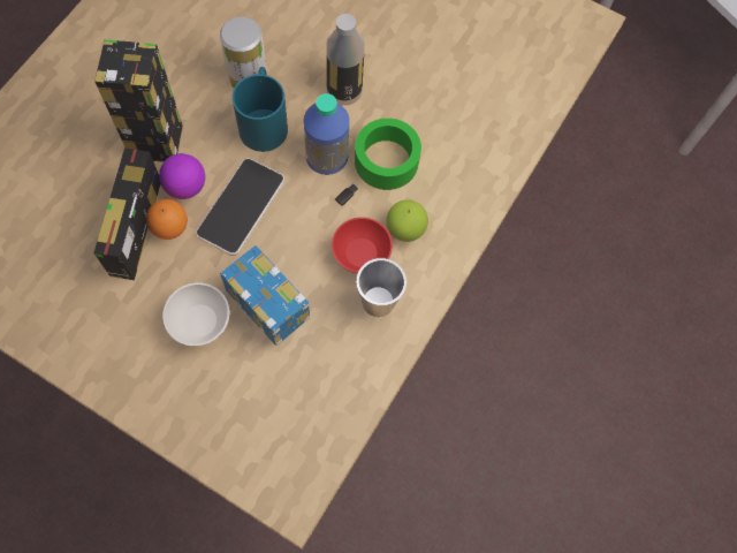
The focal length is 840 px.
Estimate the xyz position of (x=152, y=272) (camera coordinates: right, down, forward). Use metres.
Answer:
(-0.333, -0.006, 1.285)

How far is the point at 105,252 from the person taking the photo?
3.906 ft

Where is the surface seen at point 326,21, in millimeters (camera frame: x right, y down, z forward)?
(-74, -446, 1464)

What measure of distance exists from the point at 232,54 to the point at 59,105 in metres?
0.318

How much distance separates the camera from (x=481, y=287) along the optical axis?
2011 millimetres

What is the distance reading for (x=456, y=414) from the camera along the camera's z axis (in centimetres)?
189.9

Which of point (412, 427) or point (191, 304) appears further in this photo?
point (412, 427)

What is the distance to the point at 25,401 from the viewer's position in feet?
6.129

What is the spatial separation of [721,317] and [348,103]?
44.42 inches

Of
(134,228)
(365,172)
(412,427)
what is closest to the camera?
(134,228)

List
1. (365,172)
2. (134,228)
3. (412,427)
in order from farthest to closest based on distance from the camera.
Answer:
(412,427) → (365,172) → (134,228)

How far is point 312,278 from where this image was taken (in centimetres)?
129.3

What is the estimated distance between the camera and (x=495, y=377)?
193.3 cm

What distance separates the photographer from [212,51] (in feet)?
4.703

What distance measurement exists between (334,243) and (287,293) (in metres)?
0.127

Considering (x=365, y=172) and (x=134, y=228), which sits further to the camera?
(x=365, y=172)

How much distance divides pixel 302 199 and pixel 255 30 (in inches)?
10.76

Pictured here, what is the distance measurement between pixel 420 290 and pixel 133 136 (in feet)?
1.651

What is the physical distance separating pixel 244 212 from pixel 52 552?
0.941 m

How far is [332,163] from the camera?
4.338ft

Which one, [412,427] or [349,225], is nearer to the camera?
[349,225]

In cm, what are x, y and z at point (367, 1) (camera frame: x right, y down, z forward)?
(-0.1, -48.5, 148.3)

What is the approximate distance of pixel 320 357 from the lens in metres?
1.248
